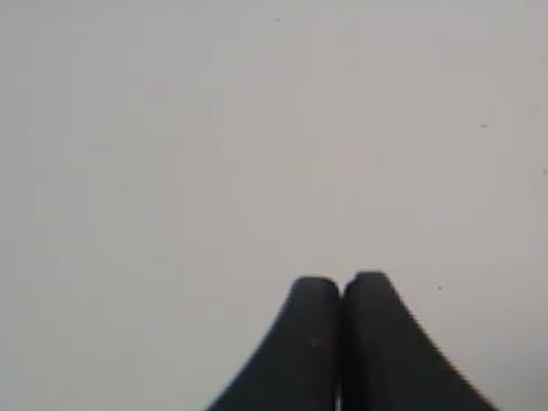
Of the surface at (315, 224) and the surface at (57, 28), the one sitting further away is the surface at (57, 28).
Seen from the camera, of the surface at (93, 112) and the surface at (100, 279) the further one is the surface at (93, 112).
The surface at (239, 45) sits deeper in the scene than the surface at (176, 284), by 6 inches.
